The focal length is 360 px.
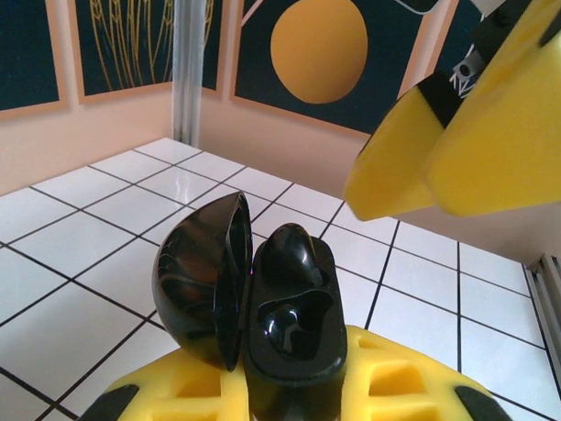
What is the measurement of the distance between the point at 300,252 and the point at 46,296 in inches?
14.64

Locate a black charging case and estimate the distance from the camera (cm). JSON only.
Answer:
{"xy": [288, 314], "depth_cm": 7.5}

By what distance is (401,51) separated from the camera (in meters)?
0.586

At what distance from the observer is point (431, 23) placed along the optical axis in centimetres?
55.5

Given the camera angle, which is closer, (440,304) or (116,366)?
(116,366)

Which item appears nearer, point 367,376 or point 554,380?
point 367,376

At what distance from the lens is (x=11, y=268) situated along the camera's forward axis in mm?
383

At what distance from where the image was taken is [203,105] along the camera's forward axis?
0.770 metres

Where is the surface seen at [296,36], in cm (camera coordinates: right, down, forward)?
(2.9, -30.8, 64.1)

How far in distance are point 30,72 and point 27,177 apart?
0.144 metres

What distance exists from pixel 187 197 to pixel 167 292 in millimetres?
522

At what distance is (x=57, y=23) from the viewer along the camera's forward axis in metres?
0.482

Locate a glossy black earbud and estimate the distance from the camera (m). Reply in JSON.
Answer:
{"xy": [291, 254], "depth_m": 0.082}

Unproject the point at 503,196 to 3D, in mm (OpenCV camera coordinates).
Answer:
(51, -3, 82)

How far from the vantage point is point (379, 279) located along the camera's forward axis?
47.4 cm

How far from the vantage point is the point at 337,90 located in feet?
2.130

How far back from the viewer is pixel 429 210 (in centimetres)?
65.9

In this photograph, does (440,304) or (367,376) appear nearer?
(367,376)

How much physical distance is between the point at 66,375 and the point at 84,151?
1.321ft
